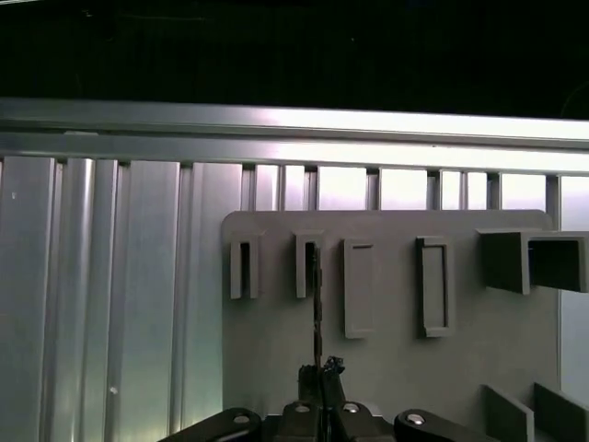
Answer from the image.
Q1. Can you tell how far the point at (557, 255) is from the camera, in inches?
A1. About 8.1 in

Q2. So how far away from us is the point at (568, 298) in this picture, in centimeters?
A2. About 23.4 cm

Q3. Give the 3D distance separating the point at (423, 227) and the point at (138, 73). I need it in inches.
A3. About 38.5 in

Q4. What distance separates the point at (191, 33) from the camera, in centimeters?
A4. About 97.5 cm

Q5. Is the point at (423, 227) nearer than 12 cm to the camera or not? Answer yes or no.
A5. No

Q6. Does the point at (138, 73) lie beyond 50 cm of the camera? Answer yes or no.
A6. Yes

